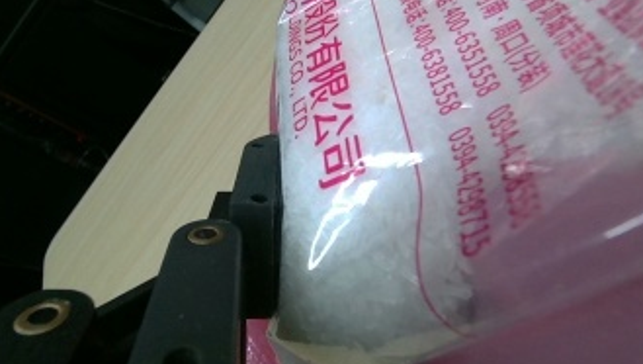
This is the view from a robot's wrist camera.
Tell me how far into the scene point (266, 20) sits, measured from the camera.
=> 37.2 cm
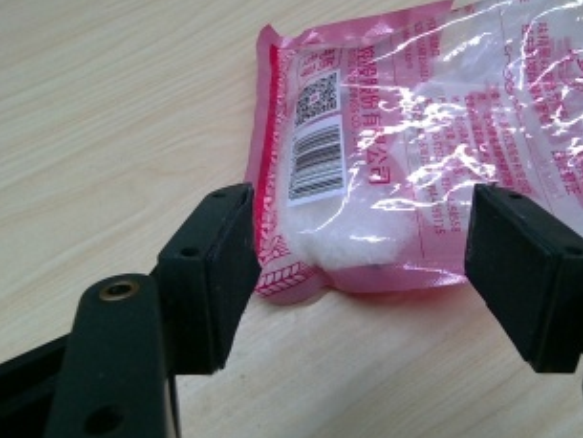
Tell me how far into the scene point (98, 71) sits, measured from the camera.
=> 27.1 cm
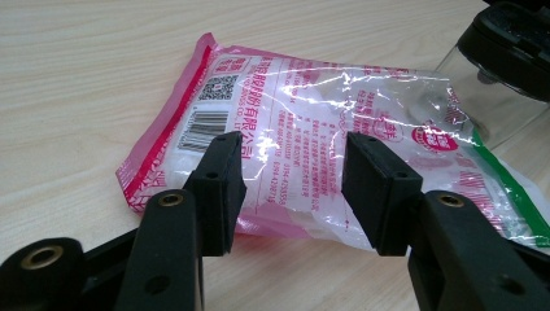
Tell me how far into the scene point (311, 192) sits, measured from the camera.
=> 14.1 cm
